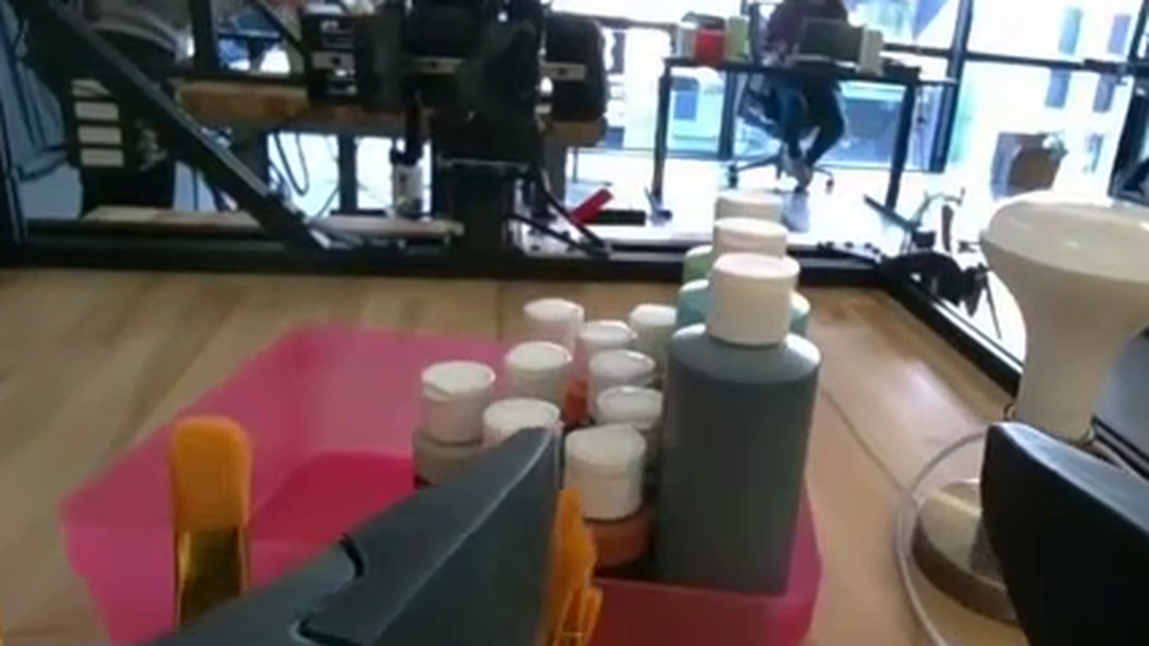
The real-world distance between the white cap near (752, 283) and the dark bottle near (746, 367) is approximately 25 millimetres.
